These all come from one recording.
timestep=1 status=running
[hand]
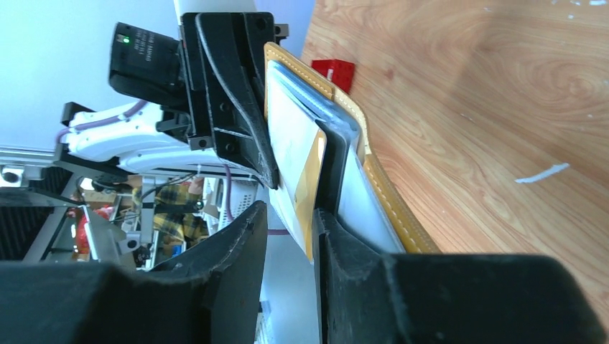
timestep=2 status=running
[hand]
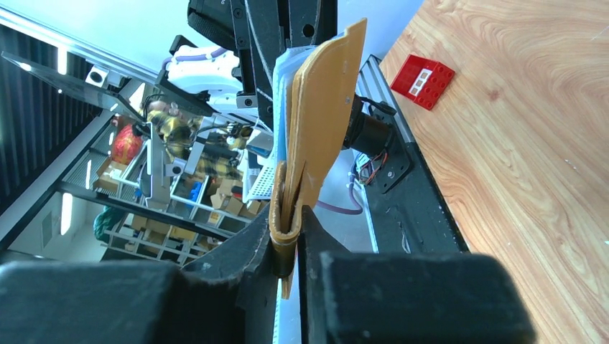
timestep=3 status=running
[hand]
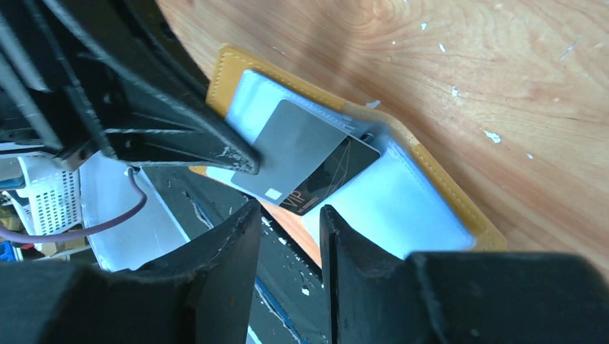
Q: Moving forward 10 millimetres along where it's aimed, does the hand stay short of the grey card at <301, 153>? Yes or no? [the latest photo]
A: Yes.
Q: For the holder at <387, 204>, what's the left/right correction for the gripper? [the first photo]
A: Right: 34 millimetres.
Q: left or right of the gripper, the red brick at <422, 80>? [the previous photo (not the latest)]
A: Right.
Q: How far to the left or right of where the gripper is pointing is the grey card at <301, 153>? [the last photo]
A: Right: 6 millimetres.
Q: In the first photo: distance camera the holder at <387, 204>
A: Approximately 101 millimetres.
